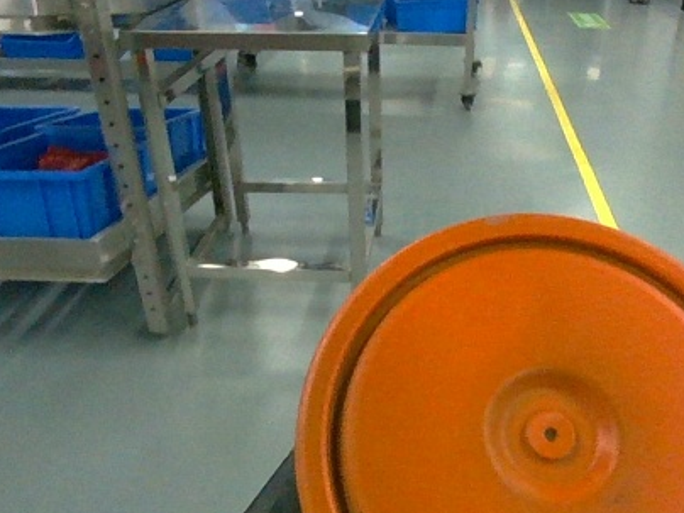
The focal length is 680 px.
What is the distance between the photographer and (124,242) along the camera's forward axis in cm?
168.6

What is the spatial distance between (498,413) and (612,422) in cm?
1.1

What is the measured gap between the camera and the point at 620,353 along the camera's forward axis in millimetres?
63

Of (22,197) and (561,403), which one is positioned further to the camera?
(22,197)

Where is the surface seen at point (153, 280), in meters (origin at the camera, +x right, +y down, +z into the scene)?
(-0.469, 0.061, 1.762)

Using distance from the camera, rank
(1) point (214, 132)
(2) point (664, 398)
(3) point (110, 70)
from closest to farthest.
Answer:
(2) point (664, 398) < (3) point (110, 70) < (1) point (214, 132)

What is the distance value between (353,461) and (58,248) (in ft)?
5.402

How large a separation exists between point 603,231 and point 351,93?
1476 mm

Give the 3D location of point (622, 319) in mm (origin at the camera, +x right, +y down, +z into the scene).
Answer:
(27, 6, 63)

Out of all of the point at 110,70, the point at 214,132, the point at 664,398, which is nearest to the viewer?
the point at 664,398

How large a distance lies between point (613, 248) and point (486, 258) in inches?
0.49

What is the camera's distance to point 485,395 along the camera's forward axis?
0.215 ft

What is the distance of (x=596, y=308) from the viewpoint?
6.4 centimetres

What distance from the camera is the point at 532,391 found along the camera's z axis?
2.56 inches

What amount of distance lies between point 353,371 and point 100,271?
1626mm

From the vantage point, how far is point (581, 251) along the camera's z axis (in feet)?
0.211

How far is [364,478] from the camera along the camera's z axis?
6.6 centimetres

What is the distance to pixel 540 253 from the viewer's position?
64mm

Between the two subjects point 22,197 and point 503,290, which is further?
point 22,197

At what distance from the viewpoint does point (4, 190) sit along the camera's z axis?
1576 mm

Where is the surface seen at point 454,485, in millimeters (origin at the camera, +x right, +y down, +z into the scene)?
(11, 22, 65)

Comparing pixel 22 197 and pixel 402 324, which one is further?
pixel 22 197
